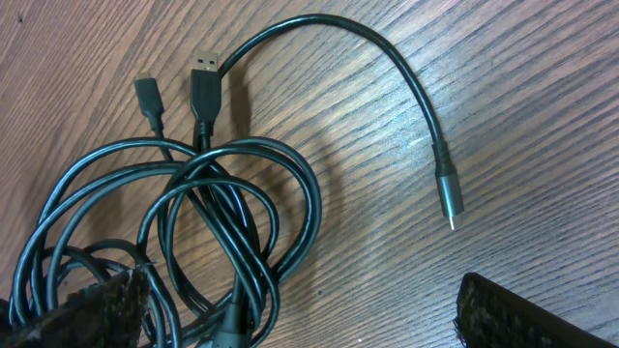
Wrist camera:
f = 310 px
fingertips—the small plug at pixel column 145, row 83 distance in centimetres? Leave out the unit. 15.2
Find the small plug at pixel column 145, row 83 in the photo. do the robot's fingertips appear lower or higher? lower
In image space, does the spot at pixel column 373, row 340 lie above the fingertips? no
